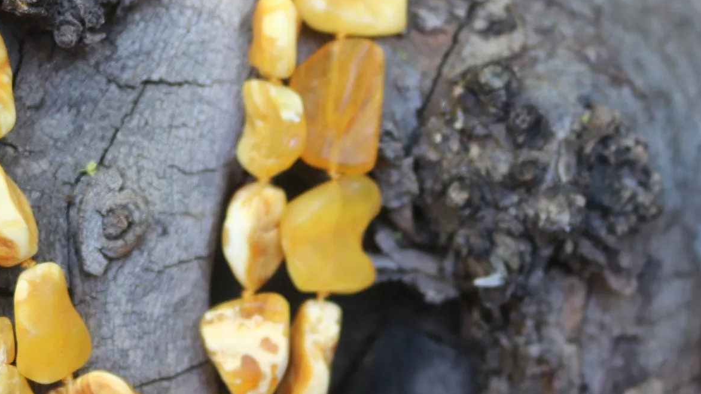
The picture puts the amber necklace near [271, 141] at a depth of 27 cm.
The range from the camera to the translucent amber bead near [343, 104] is 27 cm.
